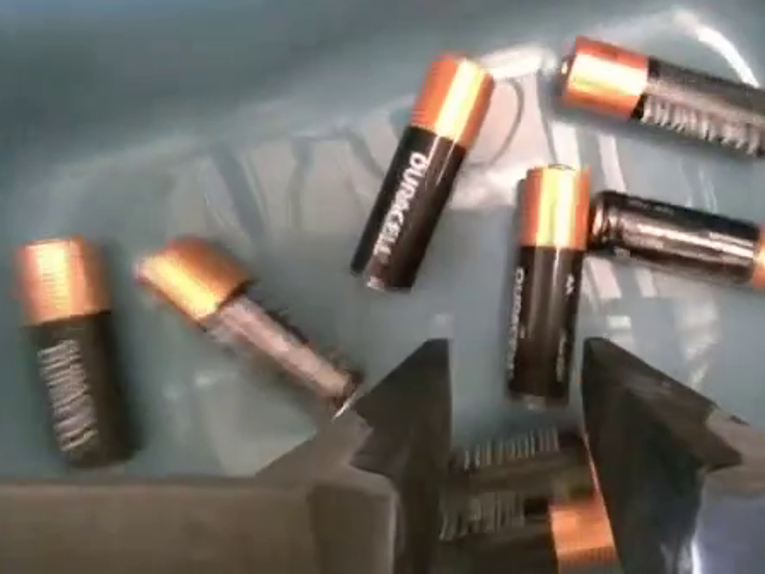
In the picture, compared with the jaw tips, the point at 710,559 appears lower.
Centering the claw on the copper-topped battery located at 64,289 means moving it 92 millimetres to the left and 12 millimetres up.
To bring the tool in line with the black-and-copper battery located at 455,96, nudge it left.
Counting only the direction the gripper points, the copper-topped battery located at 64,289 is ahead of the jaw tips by 10 millimetres.
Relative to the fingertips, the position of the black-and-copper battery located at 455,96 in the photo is higher.
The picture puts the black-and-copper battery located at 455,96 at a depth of 114 millimetres.
